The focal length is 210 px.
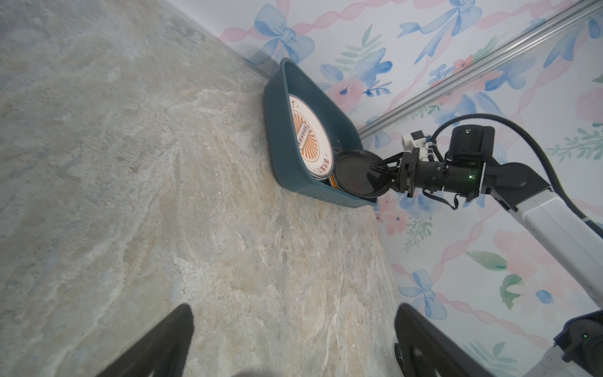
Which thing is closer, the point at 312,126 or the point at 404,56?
the point at 312,126

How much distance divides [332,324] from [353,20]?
0.56m

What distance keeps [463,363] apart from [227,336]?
22.1 cm

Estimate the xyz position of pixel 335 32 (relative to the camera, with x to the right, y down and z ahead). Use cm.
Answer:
(8.3, -32.5, 45.4)

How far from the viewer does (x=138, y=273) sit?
181 millimetres

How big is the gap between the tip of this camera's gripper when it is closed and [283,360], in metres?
0.23

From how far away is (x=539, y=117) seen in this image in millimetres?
569

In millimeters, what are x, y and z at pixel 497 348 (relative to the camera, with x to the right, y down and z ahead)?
(552, 397, 579)

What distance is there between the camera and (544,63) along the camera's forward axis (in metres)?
0.57

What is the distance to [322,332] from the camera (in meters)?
0.34

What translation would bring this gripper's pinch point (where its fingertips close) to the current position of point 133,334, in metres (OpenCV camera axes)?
(-0.128, 0.053, 0.072)

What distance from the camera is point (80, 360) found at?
0.465ft

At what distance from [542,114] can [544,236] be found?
431 millimetres

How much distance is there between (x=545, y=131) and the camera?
1.838 feet

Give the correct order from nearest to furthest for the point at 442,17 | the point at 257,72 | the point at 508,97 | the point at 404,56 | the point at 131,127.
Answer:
the point at 131,127
the point at 257,72
the point at 442,17
the point at 404,56
the point at 508,97

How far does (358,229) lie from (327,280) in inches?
9.05

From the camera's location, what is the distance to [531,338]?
0.54 meters

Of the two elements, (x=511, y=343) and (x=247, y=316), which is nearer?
(x=247, y=316)

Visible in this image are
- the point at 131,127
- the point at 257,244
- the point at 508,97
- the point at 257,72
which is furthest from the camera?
the point at 508,97

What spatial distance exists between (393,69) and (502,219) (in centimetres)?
50.0

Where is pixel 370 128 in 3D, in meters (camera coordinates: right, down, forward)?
(0.289, -0.236, 0.826)

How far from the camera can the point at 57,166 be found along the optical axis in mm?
164

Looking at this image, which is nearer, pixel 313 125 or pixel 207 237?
pixel 207 237

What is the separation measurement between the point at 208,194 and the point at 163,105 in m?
0.11

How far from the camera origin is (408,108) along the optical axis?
0.75 metres

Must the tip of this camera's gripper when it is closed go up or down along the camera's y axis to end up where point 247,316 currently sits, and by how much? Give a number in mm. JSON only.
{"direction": "down", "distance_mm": 83}

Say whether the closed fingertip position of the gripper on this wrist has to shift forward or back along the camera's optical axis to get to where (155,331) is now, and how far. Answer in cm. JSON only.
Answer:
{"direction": "back", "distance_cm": 2.1}
